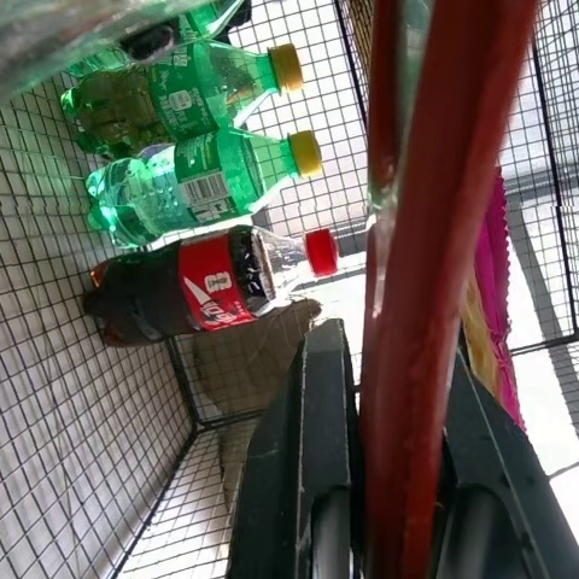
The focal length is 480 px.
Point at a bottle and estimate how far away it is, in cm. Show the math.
Position in the image: (215, 282)
Edge pixels: (87, 313), (336, 250)
Size in pixels = √((336 - 87)² + (313 - 250)²) = 257 px
Physical size ≈ 15.4 cm
Depth = focal length × physical size / size in pixels = 480 × 15.4 / 257 = 28.8 cm
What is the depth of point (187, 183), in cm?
29.6
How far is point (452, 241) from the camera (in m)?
0.05
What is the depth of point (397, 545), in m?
0.06
